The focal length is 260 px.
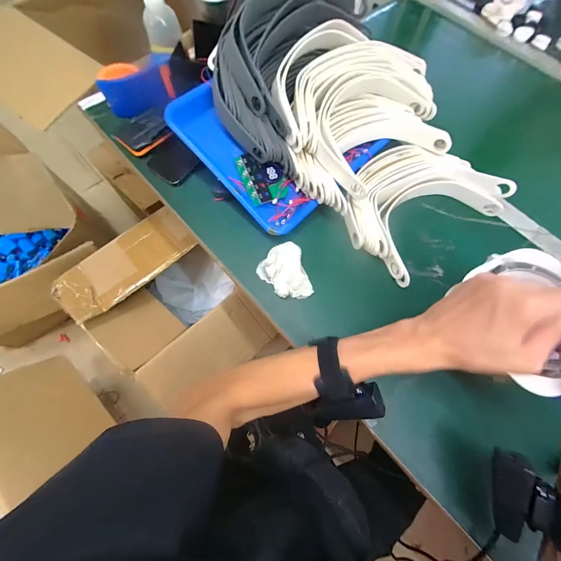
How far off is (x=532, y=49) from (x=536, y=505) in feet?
2.909

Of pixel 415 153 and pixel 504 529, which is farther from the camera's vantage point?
pixel 415 153

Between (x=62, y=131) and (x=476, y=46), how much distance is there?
1.501m

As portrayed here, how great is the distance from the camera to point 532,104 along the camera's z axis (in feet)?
2.836

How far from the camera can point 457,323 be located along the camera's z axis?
22.5cm

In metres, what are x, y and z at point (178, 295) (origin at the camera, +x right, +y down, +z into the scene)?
(-0.382, 0.055, 0.978)

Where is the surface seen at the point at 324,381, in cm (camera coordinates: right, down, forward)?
(4.4, 10.0, 25.9)

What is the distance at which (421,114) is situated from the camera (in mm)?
432

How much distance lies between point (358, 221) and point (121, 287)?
64.6 centimetres

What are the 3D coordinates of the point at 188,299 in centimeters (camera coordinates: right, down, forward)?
(-34.5, 7.0, 97.6)

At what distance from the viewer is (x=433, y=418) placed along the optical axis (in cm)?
34.3

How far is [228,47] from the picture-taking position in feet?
1.196

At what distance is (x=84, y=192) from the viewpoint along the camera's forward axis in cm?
123.2

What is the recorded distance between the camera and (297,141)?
0.374 m

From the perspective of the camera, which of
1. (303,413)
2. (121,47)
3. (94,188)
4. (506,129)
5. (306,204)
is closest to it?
(306,204)

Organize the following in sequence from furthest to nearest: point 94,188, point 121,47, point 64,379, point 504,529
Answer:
point 94,188, point 121,47, point 64,379, point 504,529

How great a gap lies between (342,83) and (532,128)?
3.004 ft

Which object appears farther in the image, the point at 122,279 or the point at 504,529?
the point at 122,279

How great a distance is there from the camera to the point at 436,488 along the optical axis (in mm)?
313

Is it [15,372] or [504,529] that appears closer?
[504,529]

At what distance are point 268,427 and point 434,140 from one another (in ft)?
1.726

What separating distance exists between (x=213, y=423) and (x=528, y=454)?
325 millimetres

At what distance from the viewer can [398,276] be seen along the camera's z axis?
373mm
